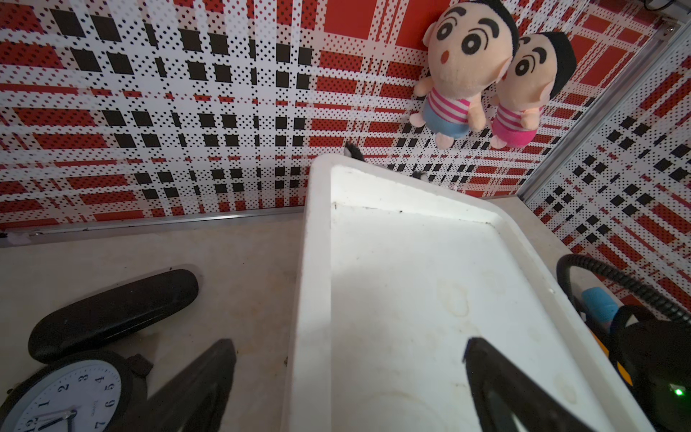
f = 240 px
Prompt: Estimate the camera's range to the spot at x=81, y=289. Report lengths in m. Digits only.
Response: 0.317

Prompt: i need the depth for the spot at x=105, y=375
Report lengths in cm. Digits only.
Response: 24.2

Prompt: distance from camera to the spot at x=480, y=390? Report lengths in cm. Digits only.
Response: 8.5

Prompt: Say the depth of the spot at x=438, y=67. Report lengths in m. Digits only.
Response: 0.332

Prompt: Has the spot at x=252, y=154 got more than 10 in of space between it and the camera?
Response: yes

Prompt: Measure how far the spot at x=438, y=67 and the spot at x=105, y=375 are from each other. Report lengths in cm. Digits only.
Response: 50.7

